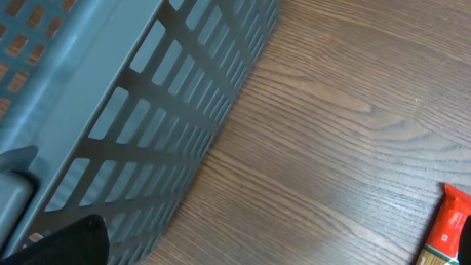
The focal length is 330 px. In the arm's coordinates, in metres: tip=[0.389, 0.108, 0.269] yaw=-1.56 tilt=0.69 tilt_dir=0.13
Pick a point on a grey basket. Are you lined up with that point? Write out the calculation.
Grey basket: at (109, 37)
Where the gripper would land, going straight down: (301, 204)
Offset right in the picture ≈ -0.072 m
Offset up in the picture ≈ 0.074 m
Picture right, in the arm's axes = (cos(yaw), sin(yaw)) = (cos(-1.56), sin(-1.56)) = (0.011, -1.000)
Picture up, in the arm's axes = (-sin(yaw), cos(yaw)) = (1.000, 0.011)
Move = offset right * picture right + offset up * picture up = -0.072 * (0.011, -1.000) + 0.074 * (1.000, 0.011) = (0.073, 0.073) m
Target = tip + move = (0.389, 0.108) + (0.073, 0.073) = (0.462, 0.181) m
Length of the move = sqrt(0.073^2 + 0.073^2) = 0.103 m
Lined up (within 0.02 m)? 0.103 >= 0.02, so no
